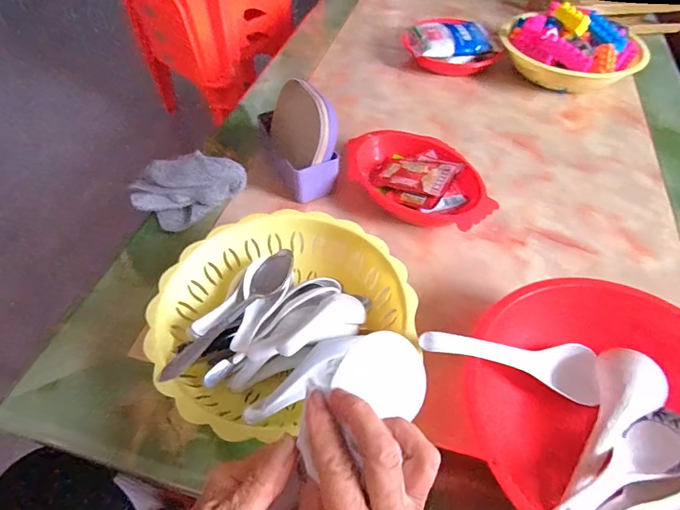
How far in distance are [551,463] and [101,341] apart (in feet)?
1.509

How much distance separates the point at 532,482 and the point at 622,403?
10.9cm

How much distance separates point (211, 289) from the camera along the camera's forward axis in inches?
18.34

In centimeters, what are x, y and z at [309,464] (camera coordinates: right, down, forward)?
(-1.8, 12.0, 24.2)

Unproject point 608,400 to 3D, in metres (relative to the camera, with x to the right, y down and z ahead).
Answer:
(0.242, 0.131, 0.382)

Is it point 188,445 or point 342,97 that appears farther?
point 342,97

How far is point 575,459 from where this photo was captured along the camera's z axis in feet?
1.179

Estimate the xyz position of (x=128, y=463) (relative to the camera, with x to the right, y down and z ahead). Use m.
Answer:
(-0.193, 0.190, 0.386)

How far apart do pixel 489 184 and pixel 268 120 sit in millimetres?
337

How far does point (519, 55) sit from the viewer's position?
2.502 ft

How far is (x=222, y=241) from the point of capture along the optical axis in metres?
0.475

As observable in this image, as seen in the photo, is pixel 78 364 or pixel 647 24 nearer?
pixel 78 364

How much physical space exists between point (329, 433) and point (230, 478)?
67 mm

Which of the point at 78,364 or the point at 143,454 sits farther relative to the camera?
the point at 78,364

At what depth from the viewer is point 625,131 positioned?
69.2cm

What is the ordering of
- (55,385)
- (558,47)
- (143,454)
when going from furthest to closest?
(558,47) → (55,385) → (143,454)

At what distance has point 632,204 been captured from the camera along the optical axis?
0.591m

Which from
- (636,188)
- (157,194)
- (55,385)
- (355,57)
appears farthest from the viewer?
(355,57)

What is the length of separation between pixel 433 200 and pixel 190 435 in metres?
0.376

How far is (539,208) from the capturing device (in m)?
0.589

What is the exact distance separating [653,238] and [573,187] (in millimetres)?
120

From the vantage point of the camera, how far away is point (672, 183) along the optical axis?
0.624m

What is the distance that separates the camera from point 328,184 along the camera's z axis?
1.912 ft
